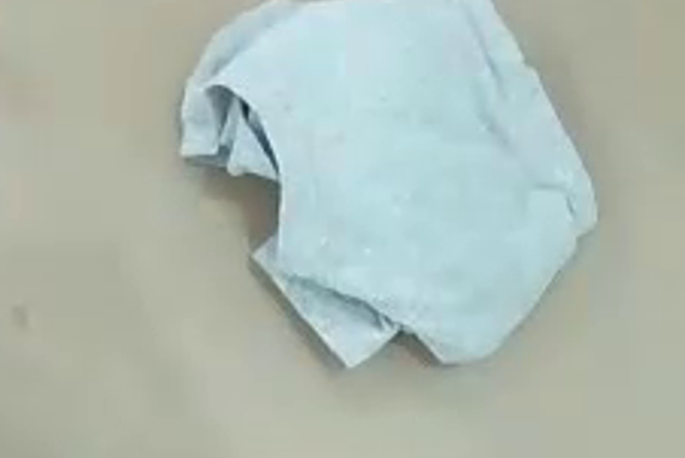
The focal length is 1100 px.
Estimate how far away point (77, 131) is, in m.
0.546
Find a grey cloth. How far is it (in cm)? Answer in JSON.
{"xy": [437, 198], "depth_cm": 52.1}
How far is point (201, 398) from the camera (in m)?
0.540
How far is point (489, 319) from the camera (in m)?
0.534
